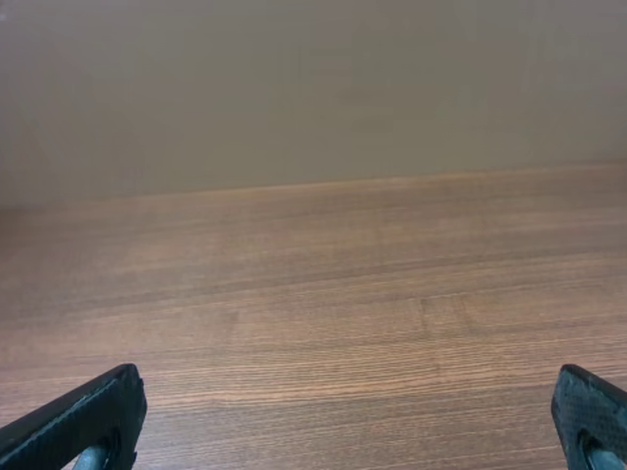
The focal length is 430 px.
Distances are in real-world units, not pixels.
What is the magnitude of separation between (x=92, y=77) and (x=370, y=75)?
1.123 ft

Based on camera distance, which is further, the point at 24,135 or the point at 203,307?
the point at 24,135

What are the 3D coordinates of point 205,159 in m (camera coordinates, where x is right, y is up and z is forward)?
(-0.147, 0.104, 0.599)

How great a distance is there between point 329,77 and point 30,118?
384 millimetres

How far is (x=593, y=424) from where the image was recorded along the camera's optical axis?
7.5cm

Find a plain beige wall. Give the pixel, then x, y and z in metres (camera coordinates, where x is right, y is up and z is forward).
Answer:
(324, 78), at (0.015, 0.198, 0.538)

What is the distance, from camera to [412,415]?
0.900 ft

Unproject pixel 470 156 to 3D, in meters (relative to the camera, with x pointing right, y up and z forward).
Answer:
(0.226, 0.114, 0.592)

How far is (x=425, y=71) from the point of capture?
0.530m

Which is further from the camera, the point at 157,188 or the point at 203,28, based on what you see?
the point at 157,188

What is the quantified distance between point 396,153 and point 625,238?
0.299 metres

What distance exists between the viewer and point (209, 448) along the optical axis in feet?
0.899

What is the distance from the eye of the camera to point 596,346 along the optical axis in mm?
302

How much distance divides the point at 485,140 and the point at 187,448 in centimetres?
51.8

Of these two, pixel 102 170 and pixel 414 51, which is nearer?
pixel 414 51

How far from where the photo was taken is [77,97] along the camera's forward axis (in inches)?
21.83

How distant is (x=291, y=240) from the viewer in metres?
0.482

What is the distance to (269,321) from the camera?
1.217ft
